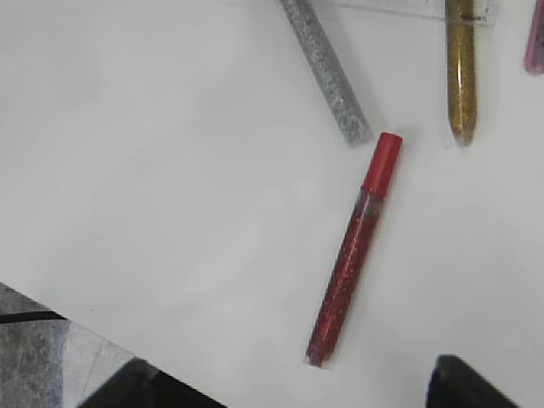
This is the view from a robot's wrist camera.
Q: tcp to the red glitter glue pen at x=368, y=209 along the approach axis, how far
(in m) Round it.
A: The red glitter glue pen at x=368, y=209 is 0.19m ahead.
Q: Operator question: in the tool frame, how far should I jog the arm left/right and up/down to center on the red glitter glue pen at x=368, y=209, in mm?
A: You'd move 47mm right and 34mm down.
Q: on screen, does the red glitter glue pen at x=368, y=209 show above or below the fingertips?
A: In the picture, the red glitter glue pen at x=368, y=209 is above the fingertips.
